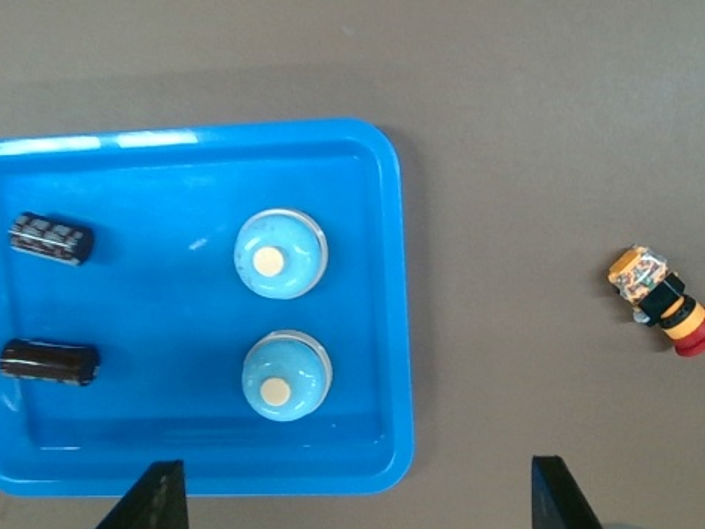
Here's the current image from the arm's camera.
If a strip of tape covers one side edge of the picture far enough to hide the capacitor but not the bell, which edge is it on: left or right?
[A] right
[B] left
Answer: B
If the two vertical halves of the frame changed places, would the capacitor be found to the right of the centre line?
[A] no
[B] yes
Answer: B
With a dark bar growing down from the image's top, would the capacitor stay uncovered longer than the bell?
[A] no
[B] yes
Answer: B
